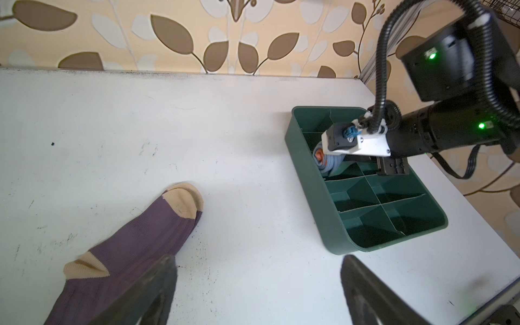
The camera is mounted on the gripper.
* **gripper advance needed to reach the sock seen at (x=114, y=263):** 11.0cm
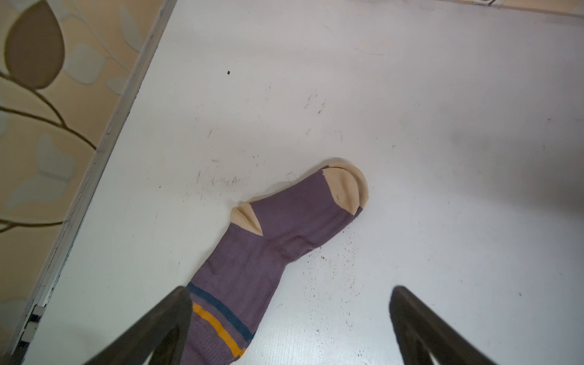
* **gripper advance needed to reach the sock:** 16.0cm
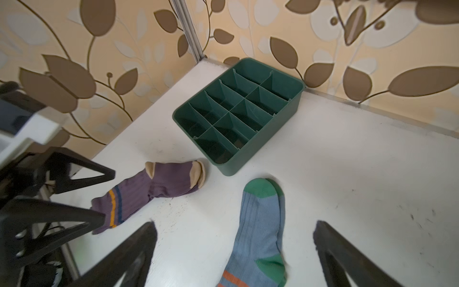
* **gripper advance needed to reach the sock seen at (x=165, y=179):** 27.6cm
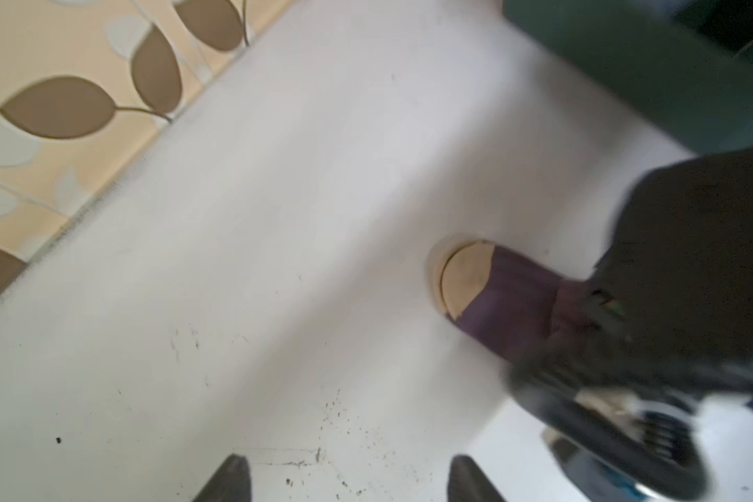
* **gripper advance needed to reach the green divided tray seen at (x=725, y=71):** 22.9cm
